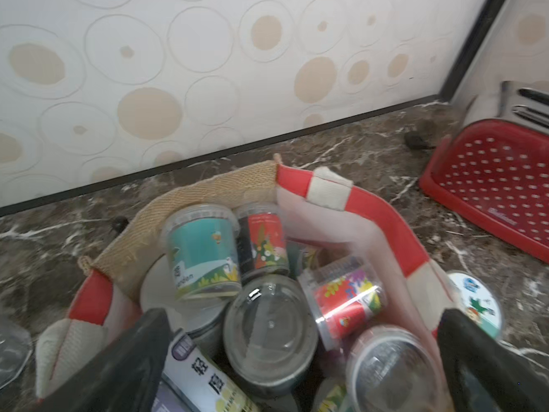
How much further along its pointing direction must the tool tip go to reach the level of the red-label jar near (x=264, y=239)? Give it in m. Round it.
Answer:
Roughly 0.15 m.
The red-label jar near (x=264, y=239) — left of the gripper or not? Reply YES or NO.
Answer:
YES.
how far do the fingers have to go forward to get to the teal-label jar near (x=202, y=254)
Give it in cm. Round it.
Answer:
Roughly 11 cm.
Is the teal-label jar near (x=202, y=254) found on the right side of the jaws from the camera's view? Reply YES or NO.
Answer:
NO.
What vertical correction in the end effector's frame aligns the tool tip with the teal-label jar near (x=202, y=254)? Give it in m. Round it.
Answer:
Down: 0.07 m.
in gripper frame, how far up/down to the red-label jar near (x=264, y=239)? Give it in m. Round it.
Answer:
Down: 0.10 m.
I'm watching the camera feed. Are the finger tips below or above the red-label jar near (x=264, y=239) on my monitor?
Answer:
Below.
